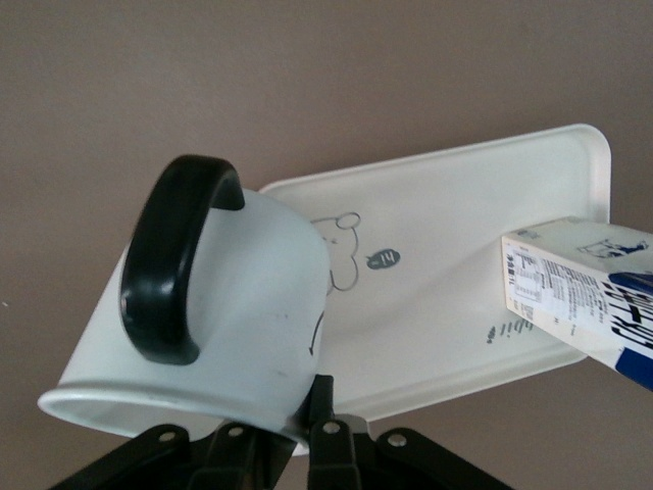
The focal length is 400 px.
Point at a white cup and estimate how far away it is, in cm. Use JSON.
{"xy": [202, 334], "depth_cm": 11.8}
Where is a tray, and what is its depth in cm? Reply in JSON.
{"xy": [420, 332], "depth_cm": 34.6}
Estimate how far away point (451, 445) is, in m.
0.387
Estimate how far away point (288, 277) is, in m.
0.142
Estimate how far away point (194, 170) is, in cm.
10.7
